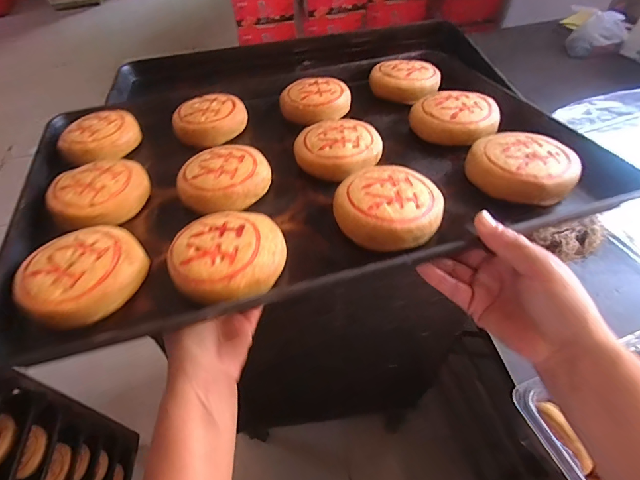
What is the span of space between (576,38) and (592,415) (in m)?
1.577

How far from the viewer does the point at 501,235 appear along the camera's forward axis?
307 millimetres

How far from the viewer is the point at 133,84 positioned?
64.8 cm

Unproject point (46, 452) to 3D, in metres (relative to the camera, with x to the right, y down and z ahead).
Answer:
(-0.584, 0.452, 0.739)

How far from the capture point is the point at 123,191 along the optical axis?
37.6 centimetres

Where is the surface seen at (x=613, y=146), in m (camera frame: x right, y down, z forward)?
(0.850, -0.276, 1.185)

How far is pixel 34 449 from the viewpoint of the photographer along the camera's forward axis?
0.715m

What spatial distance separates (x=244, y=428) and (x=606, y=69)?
1682mm

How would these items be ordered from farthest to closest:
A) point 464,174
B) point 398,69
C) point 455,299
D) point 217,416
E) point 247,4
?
point 247,4 → point 398,69 → point 464,174 → point 455,299 → point 217,416

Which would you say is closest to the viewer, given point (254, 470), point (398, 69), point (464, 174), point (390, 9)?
point (464, 174)

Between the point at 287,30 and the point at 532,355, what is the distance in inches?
87.45

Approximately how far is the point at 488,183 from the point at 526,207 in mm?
43

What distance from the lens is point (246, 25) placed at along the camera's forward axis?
2041 mm

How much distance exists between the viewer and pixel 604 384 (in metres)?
0.278

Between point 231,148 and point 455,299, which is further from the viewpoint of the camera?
point 231,148

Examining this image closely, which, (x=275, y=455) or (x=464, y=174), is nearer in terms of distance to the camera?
(x=464, y=174)

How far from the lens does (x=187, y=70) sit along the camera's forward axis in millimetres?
670

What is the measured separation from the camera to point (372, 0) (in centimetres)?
205.5

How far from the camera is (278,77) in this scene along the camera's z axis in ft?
2.238

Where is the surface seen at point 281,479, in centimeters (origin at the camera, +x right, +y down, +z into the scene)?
(-12.9, 76.3, 118.5)

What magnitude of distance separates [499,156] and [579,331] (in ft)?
0.616

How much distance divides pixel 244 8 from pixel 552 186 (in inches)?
83.37

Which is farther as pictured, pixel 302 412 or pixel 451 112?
pixel 302 412
